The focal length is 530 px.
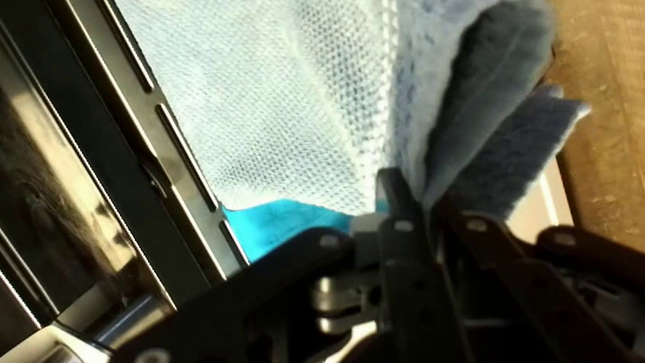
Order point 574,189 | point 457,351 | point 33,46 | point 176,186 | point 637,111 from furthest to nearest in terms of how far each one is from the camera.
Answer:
1. point 574,189
2. point 637,111
3. point 176,186
4. point 33,46
5. point 457,351

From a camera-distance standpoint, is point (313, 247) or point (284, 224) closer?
point (313, 247)

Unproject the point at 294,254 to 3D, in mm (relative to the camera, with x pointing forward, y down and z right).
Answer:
(117, 16, -6)

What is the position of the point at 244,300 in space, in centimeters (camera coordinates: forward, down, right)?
(10.2, 2.2, -1.5)

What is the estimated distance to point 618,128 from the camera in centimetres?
108.3

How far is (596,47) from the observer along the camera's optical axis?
1024mm

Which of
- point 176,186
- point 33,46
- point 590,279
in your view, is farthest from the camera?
point 176,186

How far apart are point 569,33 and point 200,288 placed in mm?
903

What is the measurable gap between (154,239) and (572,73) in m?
0.938

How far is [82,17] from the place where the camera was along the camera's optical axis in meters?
0.411

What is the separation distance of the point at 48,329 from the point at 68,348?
46 mm

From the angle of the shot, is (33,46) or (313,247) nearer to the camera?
(313,247)

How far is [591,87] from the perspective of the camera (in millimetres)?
1069

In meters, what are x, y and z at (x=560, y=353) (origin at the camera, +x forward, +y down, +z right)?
(0.081, 0.026, 0.035)

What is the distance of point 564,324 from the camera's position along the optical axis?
89mm

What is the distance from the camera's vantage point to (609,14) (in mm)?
982

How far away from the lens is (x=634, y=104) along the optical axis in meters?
1.041

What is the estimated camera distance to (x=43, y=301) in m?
0.919

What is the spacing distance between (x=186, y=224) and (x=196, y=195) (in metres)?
0.028

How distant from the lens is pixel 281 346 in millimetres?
117

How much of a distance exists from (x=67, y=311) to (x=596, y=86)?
3.564 feet

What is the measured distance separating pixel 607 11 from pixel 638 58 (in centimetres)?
10.5

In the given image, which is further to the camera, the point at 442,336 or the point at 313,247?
the point at 313,247
